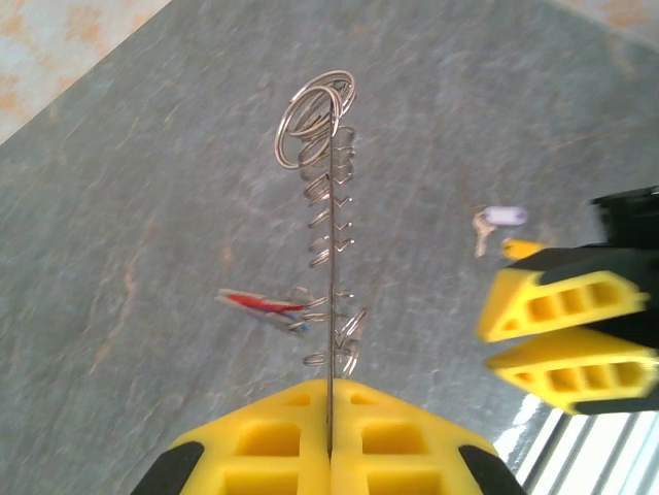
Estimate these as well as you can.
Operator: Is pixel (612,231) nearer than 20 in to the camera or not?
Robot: Yes.
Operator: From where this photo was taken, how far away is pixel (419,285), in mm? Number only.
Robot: 437
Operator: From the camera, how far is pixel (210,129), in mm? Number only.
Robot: 518
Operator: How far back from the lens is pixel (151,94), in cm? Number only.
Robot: 54.2
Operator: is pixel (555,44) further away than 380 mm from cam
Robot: Yes.
